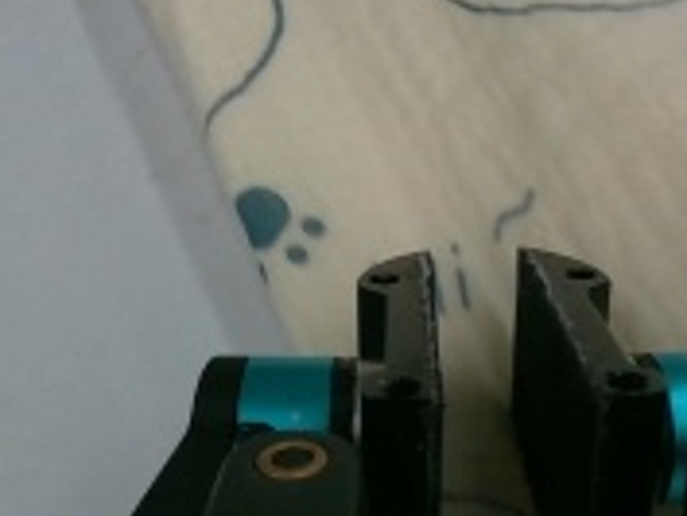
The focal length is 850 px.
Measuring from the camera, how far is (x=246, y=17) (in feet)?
0.553

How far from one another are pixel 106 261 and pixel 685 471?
10.6 centimetres

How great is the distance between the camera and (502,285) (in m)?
0.111

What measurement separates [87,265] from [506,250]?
7.5cm

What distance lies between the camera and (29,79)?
178 millimetres

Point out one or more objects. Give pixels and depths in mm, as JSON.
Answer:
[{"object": "cloth", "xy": [576, 83], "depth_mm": 137}]

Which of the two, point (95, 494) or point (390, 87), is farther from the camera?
point (390, 87)

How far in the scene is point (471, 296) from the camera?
0.365 feet

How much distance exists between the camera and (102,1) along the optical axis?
184 mm

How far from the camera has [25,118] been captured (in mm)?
173

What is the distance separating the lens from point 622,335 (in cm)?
10.0

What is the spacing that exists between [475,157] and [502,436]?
0.054 m

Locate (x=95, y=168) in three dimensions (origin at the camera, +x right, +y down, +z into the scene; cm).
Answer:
(-4.6, -1.6, 16.0)

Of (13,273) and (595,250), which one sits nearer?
(595,250)

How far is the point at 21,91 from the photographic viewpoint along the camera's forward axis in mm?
177

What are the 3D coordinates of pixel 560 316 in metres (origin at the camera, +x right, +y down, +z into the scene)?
(0.022, 0.006, 0.084)

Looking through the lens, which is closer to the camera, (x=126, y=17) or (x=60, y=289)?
(x=60, y=289)
